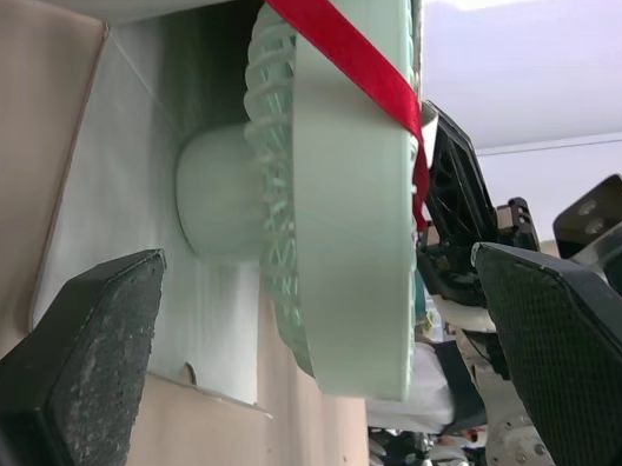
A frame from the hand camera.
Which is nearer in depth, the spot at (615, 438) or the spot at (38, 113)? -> The spot at (615, 438).
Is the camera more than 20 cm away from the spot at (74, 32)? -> No.
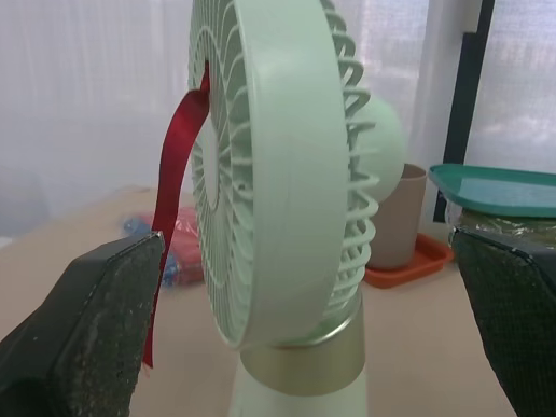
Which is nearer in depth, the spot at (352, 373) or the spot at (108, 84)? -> The spot at (352, 373).
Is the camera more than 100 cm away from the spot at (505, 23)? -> No.
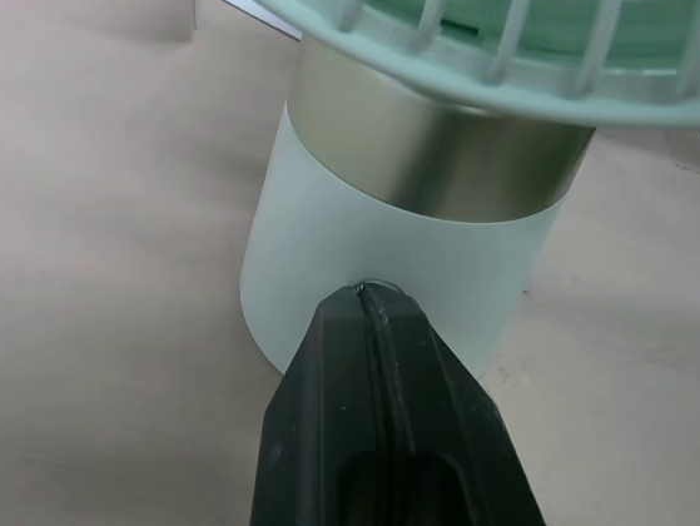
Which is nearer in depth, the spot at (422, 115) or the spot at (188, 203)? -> The spot at (422, 115).
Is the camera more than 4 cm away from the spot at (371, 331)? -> Yes.
